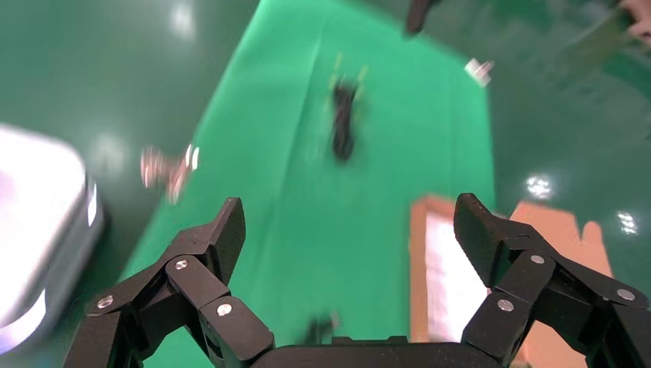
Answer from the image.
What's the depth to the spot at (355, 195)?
About 609 millimetres
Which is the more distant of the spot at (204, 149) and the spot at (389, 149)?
The spot at (389, 149)
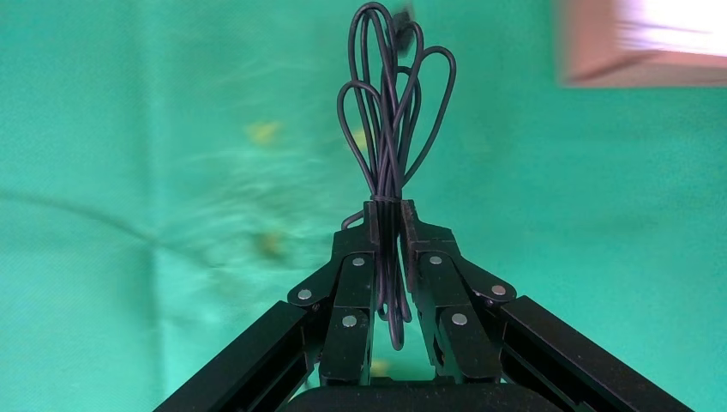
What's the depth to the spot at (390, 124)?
About 148 millimetres
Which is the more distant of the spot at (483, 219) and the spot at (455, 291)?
The spot at (483, 219)
